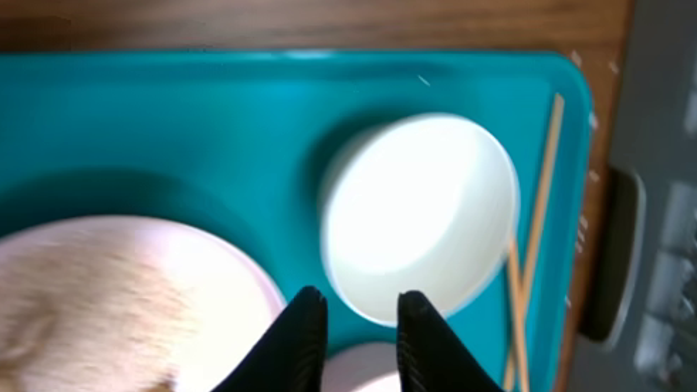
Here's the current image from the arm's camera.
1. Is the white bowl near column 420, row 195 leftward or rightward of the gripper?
Right
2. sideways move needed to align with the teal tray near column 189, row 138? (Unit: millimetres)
87 mm left
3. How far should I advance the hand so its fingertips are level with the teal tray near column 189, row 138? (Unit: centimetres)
13.9 cm
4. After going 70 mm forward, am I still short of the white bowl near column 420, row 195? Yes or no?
Yes
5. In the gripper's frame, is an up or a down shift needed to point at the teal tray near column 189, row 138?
Down
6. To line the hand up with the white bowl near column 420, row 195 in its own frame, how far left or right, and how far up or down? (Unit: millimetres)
37 mm right and 86 mm down
